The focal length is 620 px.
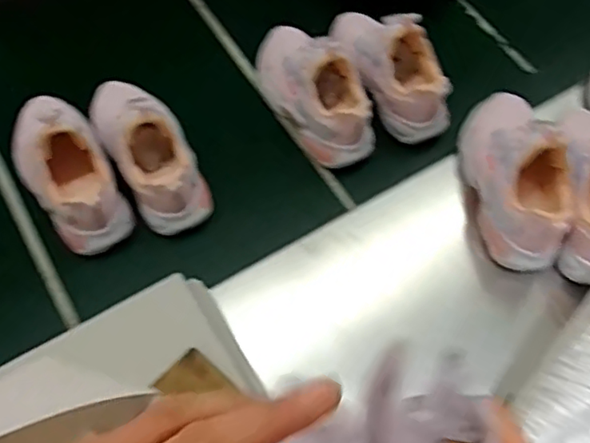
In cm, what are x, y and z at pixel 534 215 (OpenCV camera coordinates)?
(22.0, -0.6, 57.0)

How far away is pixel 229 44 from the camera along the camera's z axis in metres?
0.787

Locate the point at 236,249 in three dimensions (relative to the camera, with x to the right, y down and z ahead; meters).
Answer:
(-0.062, 0.029, 0.656)

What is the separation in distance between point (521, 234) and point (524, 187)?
0.077m

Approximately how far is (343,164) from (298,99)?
3.46 inches

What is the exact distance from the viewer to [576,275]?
0.615 meters

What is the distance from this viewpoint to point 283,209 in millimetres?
689

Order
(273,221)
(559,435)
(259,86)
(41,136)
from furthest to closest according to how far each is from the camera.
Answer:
(259,86) > (273,221) > (41,136) > (559,435)

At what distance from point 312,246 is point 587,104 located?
0.383m

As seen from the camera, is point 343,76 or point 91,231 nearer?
point 91,231

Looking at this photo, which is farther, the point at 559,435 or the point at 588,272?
the point at 588,272

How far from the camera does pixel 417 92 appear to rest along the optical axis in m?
0.670

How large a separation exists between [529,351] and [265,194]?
12.77 inches

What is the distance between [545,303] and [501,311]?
49mm

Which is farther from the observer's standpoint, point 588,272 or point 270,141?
point 270,141

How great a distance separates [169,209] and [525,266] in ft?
1.173

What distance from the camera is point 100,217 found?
1.961ft

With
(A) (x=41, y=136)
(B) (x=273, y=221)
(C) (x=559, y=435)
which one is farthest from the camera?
(B) (x=273, y=221)

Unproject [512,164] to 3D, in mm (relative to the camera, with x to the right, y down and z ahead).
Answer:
(211, -55, 599)

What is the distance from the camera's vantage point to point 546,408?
19.11 inches

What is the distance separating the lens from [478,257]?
63.0 cm

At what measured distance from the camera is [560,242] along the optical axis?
608 millimetres

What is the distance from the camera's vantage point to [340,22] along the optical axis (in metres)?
0.768
